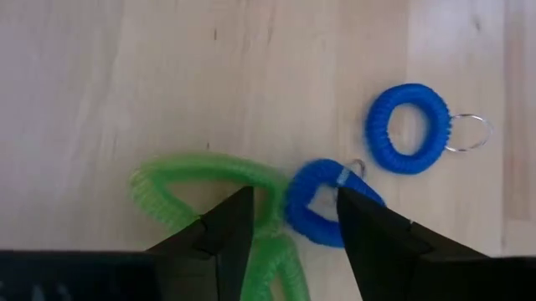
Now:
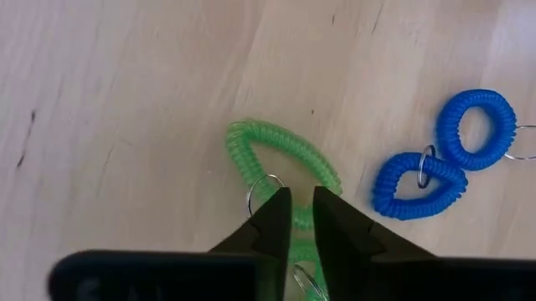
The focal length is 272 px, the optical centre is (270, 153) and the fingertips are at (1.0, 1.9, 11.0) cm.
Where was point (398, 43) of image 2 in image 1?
[302, 49]
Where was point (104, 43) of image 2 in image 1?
out of view
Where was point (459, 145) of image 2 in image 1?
[392, 149]
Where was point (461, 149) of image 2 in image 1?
[395, 154]
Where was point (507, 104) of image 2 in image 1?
[435, 94]
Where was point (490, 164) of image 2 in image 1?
[431, 163]
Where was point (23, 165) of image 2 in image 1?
out of view
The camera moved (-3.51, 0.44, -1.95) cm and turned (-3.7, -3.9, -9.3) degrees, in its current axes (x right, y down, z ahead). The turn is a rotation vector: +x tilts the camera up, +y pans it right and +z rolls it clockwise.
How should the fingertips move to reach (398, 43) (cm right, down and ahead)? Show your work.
Match in image 1: (302, 49)
Lens distortion: small
Without the rotation = (302, 49) rotated by (3.7, 3.9, 9.3) degrees = (341, 35)
Disparity in x = 341 - 398 = -57 px
Pixels from centre = 341 - 270 = 71 px
Depth = (focal length * move right - pixels from centre * move ahead) / disparity = (272 * (-3.51) - 71 * (-1.95)) / (-57) = (-954.72 - (-138.45)) / (-57) = -816.27 / (-57) = 14.3 cm
Right of the camera = (x - centre x) * depth / focal length = (398 - 270) * 14.3 / 272 = 6.7 cm
Down from the camera = (y - centre y) * depth / focal length = (43 - 153) * 14.3 / 272 = -5.8 cm
Offset = (right, down, depth) - fingertips = (6.7, -5.8, 14.3) - (1.0, 1.9, 11.0) = (5.7, -7.7, 3.3) cm
Between the fingers? no
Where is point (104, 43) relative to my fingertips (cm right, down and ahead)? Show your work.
Match in image 1: out of view, so can't triangulate
Depth by eye: about 9.9 cm
Right of the camera = (x - centre x) * depth / focal length = (104 - 270) * 9.9 / 272 = -6.0 cm
Down from the camera = (y - centre y) * depth / focal length = (43 - 153) * 9.9 / 272 = -4.0 cm
Offset = (right, down, depth) - fingertips = (-6.0, -4.0, 9.9) - (1.0, 1.9, 11.0) = (-7.0, -5.9, -1.1) cm
Between the fingers? no
